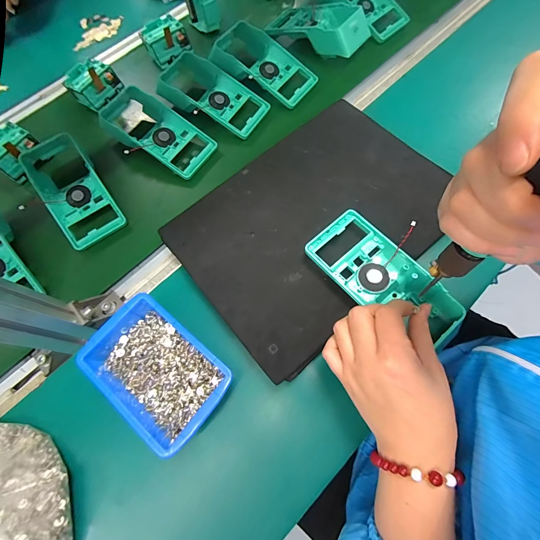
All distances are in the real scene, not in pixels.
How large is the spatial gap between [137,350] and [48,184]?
1.006ft

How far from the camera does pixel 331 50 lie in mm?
509

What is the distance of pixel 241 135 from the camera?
0.475 meters

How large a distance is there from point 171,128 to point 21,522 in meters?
0.516

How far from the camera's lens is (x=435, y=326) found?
13.92 inches

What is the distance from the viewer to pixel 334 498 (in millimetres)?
461

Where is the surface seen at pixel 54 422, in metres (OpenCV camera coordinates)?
(-0.245, 0.174, 0.336)

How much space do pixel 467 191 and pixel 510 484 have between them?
186 mm

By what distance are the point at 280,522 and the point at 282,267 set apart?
0.879 feet

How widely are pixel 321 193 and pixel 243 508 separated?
37.6cm

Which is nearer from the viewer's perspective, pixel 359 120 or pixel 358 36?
pixel 359 120

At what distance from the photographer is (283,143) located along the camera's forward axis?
0.424m

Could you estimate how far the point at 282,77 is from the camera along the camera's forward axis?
19.81 inches

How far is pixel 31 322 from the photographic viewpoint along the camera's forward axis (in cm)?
28.0

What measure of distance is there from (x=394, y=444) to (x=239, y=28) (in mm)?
656

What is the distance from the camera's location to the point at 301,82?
20.03 inches

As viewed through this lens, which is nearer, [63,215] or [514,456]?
[514,456]

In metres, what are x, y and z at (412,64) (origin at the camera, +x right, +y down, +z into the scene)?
(0.246, -0.354, 0.509)

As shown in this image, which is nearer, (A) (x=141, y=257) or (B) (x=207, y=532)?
(B) (x=207, y=532)

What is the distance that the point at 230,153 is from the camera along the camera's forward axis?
1.534 feet

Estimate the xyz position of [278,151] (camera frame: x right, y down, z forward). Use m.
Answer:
(0.012, -0.169, 0.419)

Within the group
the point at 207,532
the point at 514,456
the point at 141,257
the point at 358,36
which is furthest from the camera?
the point at 358,36

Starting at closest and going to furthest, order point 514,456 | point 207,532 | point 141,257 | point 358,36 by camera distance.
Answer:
point 514,456
point 207,532
point 141,257
point 358,36
